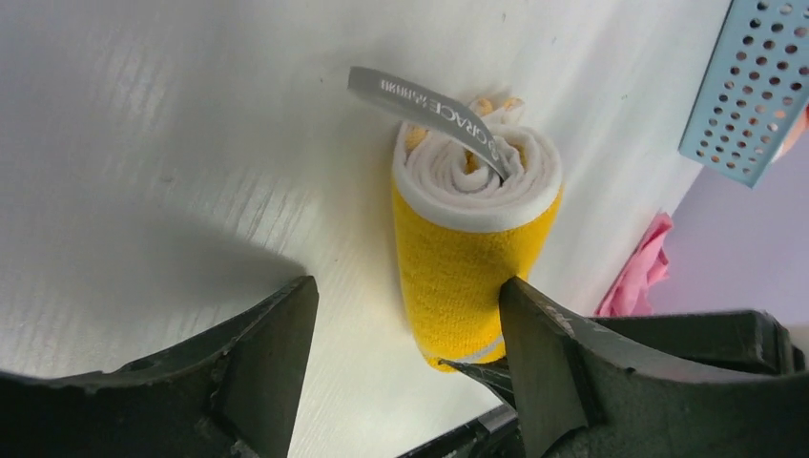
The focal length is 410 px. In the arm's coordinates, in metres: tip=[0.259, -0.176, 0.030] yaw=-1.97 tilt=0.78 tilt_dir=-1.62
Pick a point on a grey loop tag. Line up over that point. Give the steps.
Grey loop tag: pixel (436, 112)
Spot straight below the gripper: (405, 281)
Error right in the image ≈ 0.011 m
Error up in the image ≈ 0.061 m
Image right, in the arm's axes = (cos(yaw), sin(yaw)) = (cos(-1.97), sin(-1.97)) = (-0.389, -0.921)
Image up, in the arm's axes = (-sin(yaw), cos(yaw)) = (0.921, -0.389)
Move = error right * image right + error up * image up = 0.011 * (-0.389, -0.921) + 0.061 * (0.921, -0.389) = (0.052, -0.034) m
New position = tip + move = (0.259, -0.176) + (0.052, -0.034) = (0.311, -0.210) m
Distance to move = sqrt(0.052^2 + (-0.034)^2) = 0.062 m
Lined up before moving (within 0.02 m)? 0.062 >= 0.02, so no
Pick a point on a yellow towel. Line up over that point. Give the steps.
Yellow towel: pixel (473, 221)
Spot straight below the gripper: (405, 281)
Error right in the image ≈ 0.011 m
Error up in the image ≈ 0.031 m
Image right, in the arm's axes = (cos(yaw), sin(yaw)) = (cos(-1.97), sin(-1.97)) = (-0.389, -0.921)
Image up, in the arm's axes = (-sin(yaw), cos(yaw)) = (0.921, -0.389)
Move = error right * image right + error up * image up = 0.011 * (-0.389, -0.921) + 0.031 * (0.921, -0.389) = (0.024, -0.022) m
New position = tip + move = (0.259, -0.176) + (0.024, -0.022) = (0.283, -0.198) m
Distance to move = sqrt(0.024^2 + (-0.022)^2) = 0.033 m
Lined up before moving (within 0.02 m)? 0.033 >= 0.02, so no
